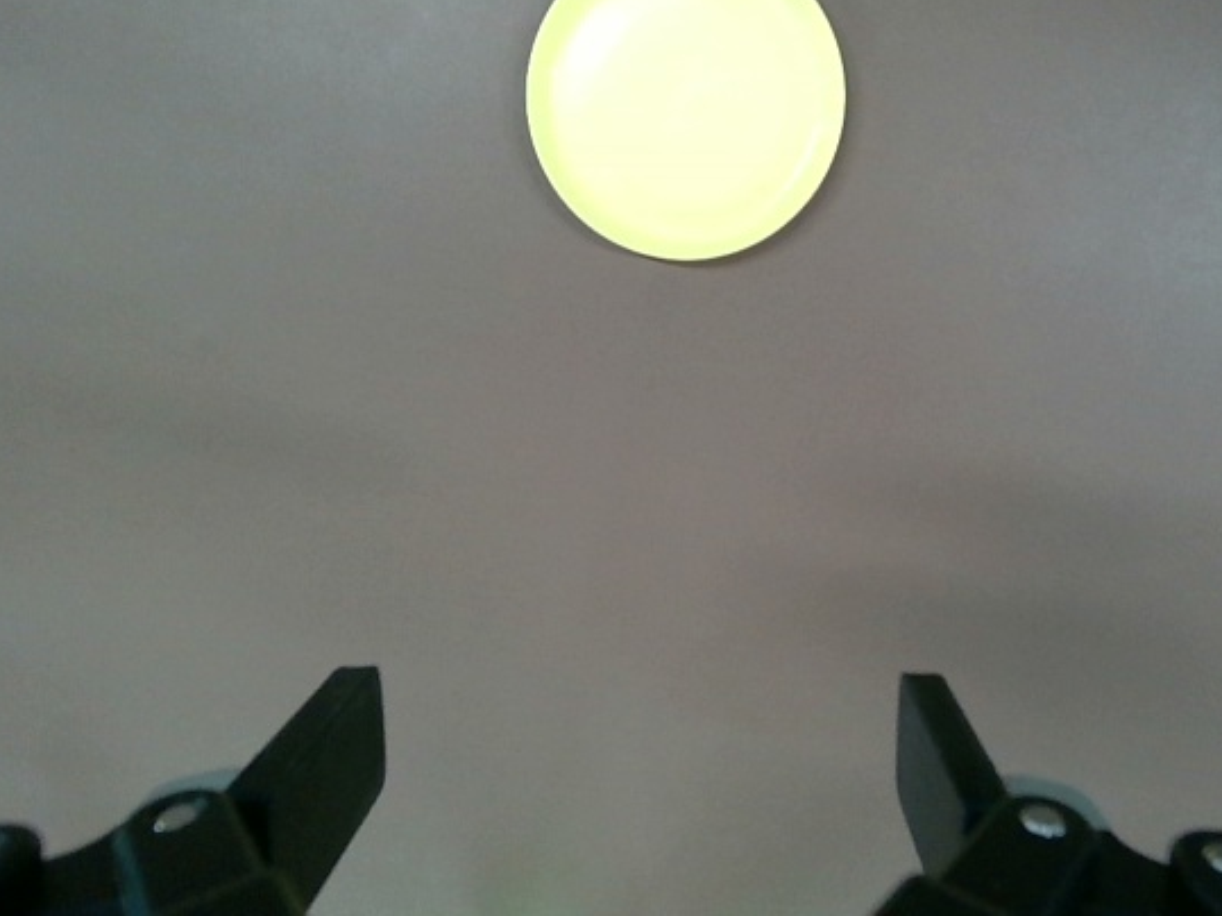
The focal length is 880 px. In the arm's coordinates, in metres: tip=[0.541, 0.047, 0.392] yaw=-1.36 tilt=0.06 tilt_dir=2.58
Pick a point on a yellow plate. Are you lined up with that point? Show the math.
Yellow plate: pixel (685, 75)
Spot straight below the gripper: (709, 373)
Gap right in the image ≈ -0.010 m
Gap up in the image ≈ 0.179 m
Image right, in the arm's axes = (cos(yaw), sin(yaw)) = (cos(-1.36), sin(-1.36)) = (0.209, -0.978)
Image up, in the arm's axes = (-sin(yaw), cos(yaw)) = (0.978, 0.209)
Move = gap right × image right + gap up × image up = -0.010 × (0.209, -0.978) + 0.179 × (0.978, 0.209) = (0.173, 0.047) m
New position = tip + move = (0.541, 0.047) + (0.173, 0.047) = (0.714, 0.094) m
Length of the move = √(0.173² + 0.047²) = 0.179 m
Lined up (within 0.02 m)? 0.179 ≥ 0.02, so no
